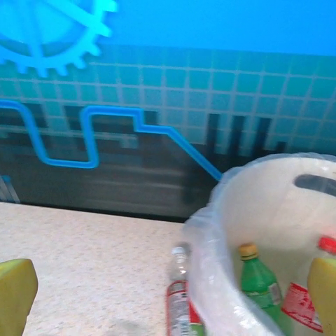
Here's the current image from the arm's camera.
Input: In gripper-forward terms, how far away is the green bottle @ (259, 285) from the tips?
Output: About 24.6 cm.
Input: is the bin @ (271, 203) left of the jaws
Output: No.
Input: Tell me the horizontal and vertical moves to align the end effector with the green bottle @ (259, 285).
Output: 14.6 cm right; 29.0 cm down.
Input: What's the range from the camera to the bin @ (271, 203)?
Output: About 42.3 cm.
